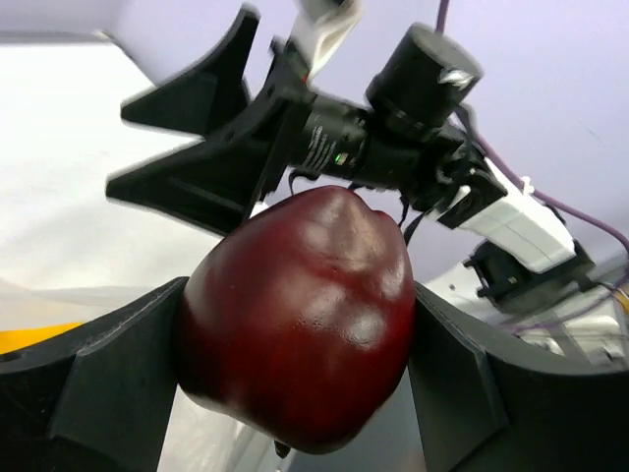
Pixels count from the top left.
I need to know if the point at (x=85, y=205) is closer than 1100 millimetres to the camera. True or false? True.
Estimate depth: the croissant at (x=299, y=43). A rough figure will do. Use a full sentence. No croissant in view, so I can't say.
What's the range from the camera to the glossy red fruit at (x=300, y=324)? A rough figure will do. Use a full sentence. The depth at the glossy red fruit at (x=300, y=324) is 96 millimetres.
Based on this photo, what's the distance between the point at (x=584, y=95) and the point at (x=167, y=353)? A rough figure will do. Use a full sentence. Taking depth into account, the point at (x=584, y=95) and the point at (x=167, y=353) are 701 millimetres apart.
